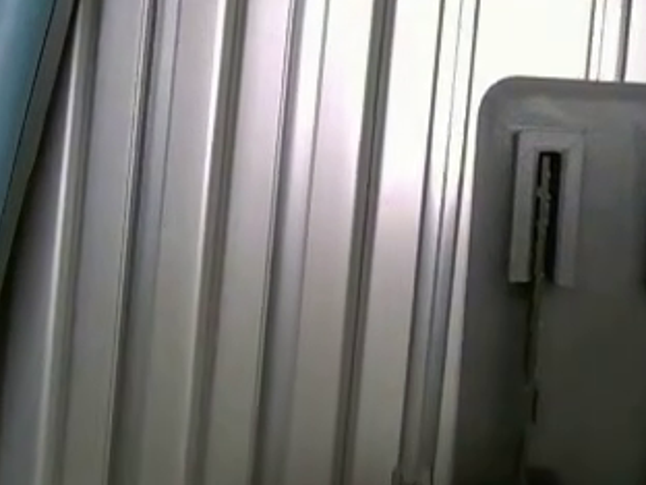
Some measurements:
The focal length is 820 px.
Tell me the distance between the camera and the table near (272, 301).
Answer:
8.8 in
At what distance from the camera does the grey holder near (611, 363) appear?
Answer:
7.9 in
Say the depth of pixel (551, 104).
Answer:
7.9 in
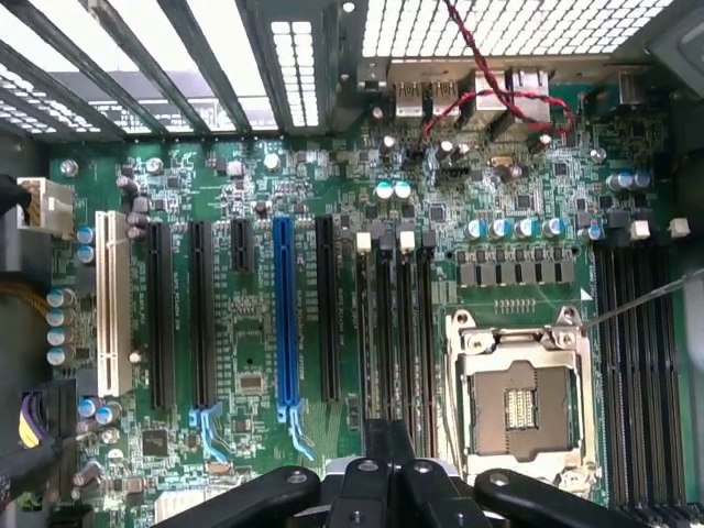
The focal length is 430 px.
Tell me the distance between the camera and pixel (663, 107).
Answer:
9.0 in
At what distance from the camera does the bare CPU socket near (518, 395) appear?
Answer:
8.5 in
Say the depth of pixel (331, 26).
Answer:
5.1 in
